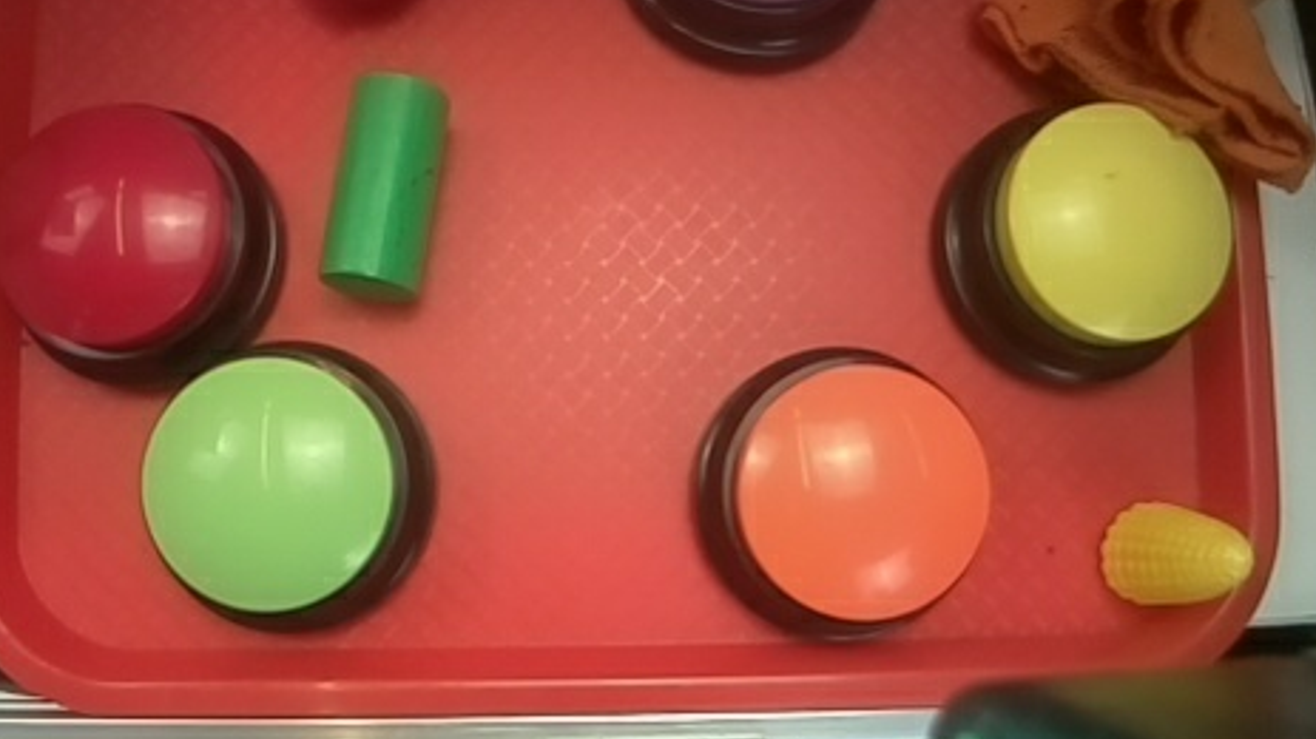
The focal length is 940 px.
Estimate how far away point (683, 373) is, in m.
0.319
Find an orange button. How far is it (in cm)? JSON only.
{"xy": [862, 487], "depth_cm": 27.8}
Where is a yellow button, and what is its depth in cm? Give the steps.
Location: (1115, 214)
Edges: (1115, 106), (1115, 342)
Size in pixels = 342 - 106 = 236 px
True size ≈ 7.5 cm
Distance = focal length * true size / size in pixels = 940 * 7.5 / 236 = 29.9 cm
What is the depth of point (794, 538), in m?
0.280
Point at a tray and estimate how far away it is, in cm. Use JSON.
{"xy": [660, 223], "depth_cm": 32.2}
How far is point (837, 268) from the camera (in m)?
0.322
